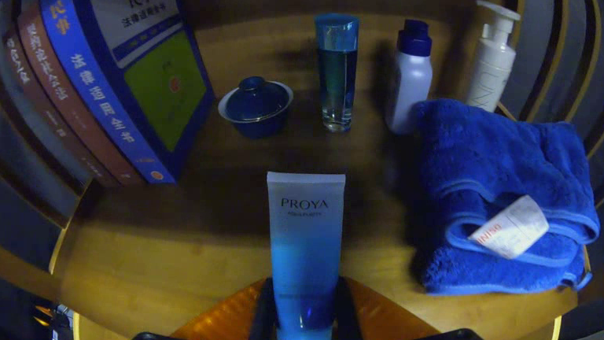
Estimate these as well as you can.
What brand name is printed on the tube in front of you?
PROYA
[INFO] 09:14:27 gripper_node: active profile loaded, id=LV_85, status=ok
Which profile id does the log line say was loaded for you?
The log line says that profile LV_85 was loaded.
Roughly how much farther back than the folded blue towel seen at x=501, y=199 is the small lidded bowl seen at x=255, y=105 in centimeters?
The camera's distance to the small lidded bowl seen at x=255, y=105 is greater than its distance to the folded blue towel seen at x=501, y=199 by 11.4 centimeters.
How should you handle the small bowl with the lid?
Keep it upright and grip the body gently rather than lifting it by the lid, which could come off.
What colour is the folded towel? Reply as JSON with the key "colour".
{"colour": "blue"}
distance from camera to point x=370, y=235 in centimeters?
The picture puts point x=370, y=235 at a depth of 18.7 centimeters.
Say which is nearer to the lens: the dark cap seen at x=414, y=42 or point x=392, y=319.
Of the dark cap seen at x=414, y=42 and point x=392, y=319, the one in front from the camera's view is point x=392, y=319.
